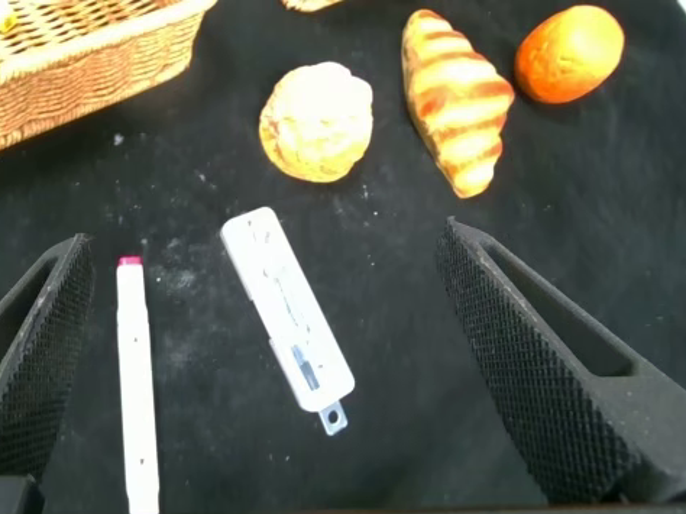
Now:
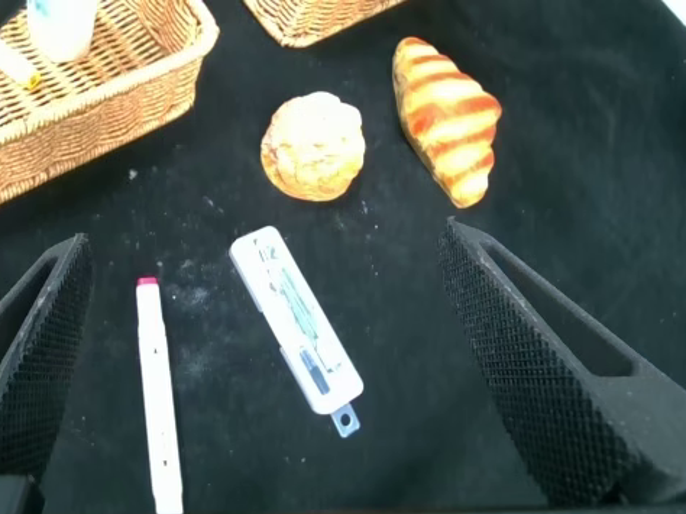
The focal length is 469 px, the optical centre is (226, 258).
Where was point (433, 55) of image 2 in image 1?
[447, 31]
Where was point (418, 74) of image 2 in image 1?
[430, 51]
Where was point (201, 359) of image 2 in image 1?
[185, 349]
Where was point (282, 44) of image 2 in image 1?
[288, 6]
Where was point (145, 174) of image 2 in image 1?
[132, 141]
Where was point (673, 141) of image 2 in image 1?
[672, 142]
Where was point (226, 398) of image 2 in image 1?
[210, 391]
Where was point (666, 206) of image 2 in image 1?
[660, 209]
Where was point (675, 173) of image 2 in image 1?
[671, 175]
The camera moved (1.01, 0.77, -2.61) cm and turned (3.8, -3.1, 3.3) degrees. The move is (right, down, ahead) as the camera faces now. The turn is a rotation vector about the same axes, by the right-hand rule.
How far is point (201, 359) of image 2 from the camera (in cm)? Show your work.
In image 1: (185, 349)
Lens distortion: small
Corrected for the turn = (185, 349) rotated by (-3.8, 3.1, -3.3) degrees = (216, 383)
Parallax in y = 383 − 359 = 24 px
Pixels from centre = 383 − 258 = 125 px
Depth = (focal length × move down − pixels from centre × move ahead) ÷ parallax = (469 × 0.77 − 125 × (-2.61)) ÷ 24 = (361.13 − (-326.25)) ÷ 24 = 687.38 ÷ 24 = 28.6 cm
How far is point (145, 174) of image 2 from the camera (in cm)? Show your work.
In image 1: (132, 141)
Lens distortion: small
Corrected for the turn = (132, 141) rotated by (-3.8, 3.1, -3.3) degrees = (154, 179)
Parallax in x = 154 − 145 = 9 px, too small to triangulate
Depth ≈ 32.5 cm
